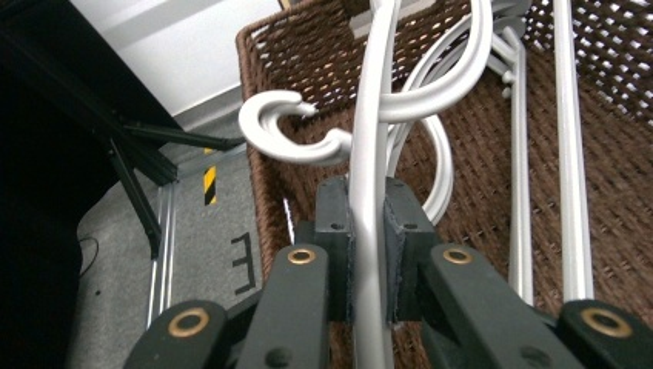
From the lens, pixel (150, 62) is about 1276 mm away.
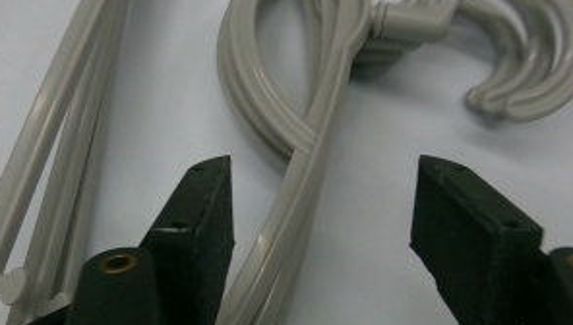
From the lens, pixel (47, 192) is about 157 mm away.
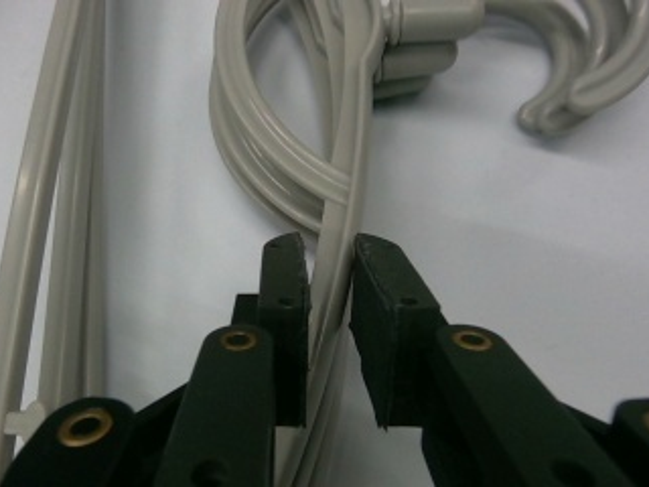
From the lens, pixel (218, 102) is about 146 mm away.
